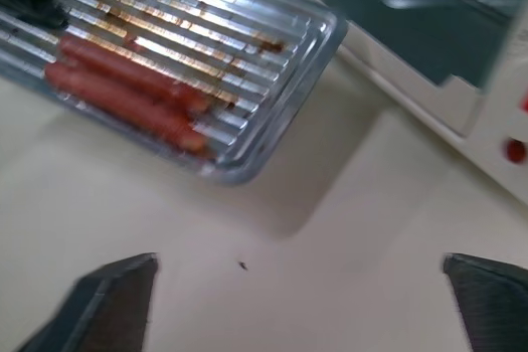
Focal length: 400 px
Input: If you cut the picture in two and binned the half without the red sausage, which half, right or left, did you bin?
Output: right
Input: If you faced the camera, which of your ears, left or right, would be farther from the red sausage?
Output: left
